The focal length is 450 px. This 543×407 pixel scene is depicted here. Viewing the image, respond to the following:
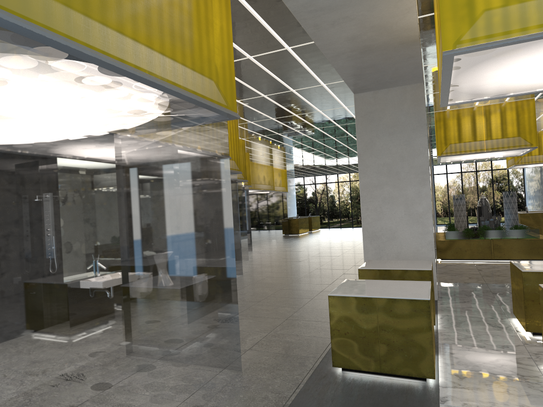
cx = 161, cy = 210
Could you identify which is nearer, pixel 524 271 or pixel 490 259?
pixel 524 271

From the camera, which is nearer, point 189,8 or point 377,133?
point 189,8

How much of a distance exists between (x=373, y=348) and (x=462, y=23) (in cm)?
425

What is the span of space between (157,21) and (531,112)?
57.2 feet

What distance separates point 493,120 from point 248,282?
36.5 feet

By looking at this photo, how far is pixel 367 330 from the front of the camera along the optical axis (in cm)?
633

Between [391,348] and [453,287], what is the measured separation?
8.10 m

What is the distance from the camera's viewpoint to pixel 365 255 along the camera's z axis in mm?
11902

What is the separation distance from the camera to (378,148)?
11.7 m

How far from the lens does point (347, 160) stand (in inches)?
1386

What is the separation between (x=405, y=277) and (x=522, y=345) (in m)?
2.01

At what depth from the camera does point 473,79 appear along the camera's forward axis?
6522 millimetres

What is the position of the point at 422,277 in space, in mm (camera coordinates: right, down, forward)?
(4937, 1268, 8558)

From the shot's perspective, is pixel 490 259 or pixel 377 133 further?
pixel 490 259

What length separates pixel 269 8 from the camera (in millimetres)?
7807

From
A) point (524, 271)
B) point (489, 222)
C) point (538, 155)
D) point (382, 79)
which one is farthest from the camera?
point (538, 155)

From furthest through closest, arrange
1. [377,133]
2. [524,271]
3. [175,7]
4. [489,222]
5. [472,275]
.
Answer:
[489,222] > [472,275] > [377,133] > [524,271] > [175,7]

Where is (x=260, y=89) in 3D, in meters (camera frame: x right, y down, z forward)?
(2.86, -3.48, 12.99)

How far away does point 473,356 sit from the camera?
6.97m

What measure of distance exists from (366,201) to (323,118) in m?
6.88

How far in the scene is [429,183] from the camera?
1112 centimetres

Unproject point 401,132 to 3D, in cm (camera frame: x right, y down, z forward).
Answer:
(606, -197, 1141)

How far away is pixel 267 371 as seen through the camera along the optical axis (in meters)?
6.82
